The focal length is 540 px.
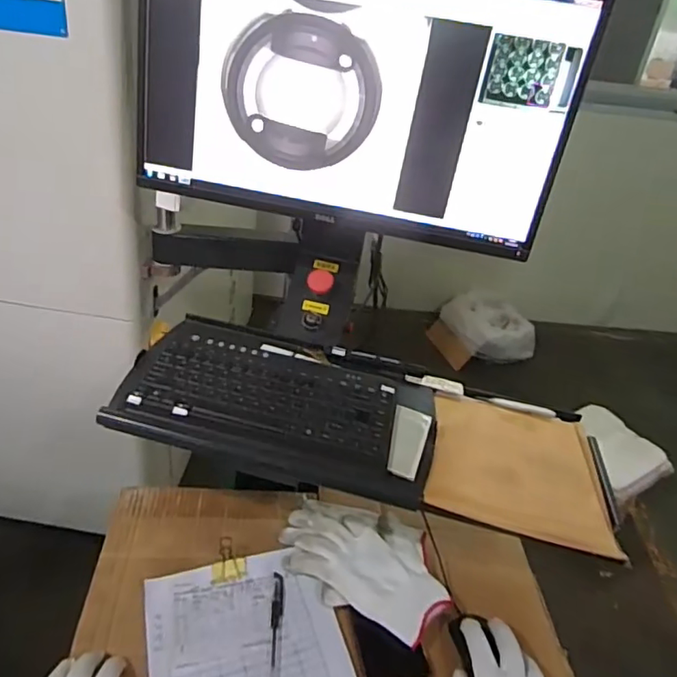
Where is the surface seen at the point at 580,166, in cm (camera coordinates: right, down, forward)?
(109.4, -78.8, 242.9)

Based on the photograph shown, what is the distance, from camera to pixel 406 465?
64.0 centimetres

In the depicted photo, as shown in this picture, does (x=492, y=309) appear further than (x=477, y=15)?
Yes

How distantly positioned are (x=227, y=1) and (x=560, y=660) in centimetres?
86.6

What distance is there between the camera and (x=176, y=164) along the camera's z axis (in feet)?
2.350

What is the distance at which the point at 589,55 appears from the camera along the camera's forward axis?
1.943 ft

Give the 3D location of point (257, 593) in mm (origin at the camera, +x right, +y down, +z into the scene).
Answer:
(-100, 302, 693)

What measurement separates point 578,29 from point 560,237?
86.36 inches

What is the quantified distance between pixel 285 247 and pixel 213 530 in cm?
42.7

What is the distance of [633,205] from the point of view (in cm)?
232.7

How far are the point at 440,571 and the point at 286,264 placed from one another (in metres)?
0.487

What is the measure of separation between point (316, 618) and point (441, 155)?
0.576m

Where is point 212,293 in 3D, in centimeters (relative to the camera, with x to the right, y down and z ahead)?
(-36.8, -13.7, 156.1)

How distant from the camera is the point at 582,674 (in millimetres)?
1472

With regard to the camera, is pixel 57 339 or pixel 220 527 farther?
pixel 57 339

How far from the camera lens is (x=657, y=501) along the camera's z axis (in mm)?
2200

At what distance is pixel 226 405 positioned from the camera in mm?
653

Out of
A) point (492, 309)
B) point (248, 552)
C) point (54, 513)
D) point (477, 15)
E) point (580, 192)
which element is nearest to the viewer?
point (477, 15)

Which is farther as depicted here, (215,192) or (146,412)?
(215,192)

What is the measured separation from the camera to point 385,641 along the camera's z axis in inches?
26.40

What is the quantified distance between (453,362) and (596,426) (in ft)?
1.960

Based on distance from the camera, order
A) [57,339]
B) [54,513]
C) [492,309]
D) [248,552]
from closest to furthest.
[248,552]
[57,339]
[54,513]
[492,309]

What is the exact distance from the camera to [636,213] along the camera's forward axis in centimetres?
233.3
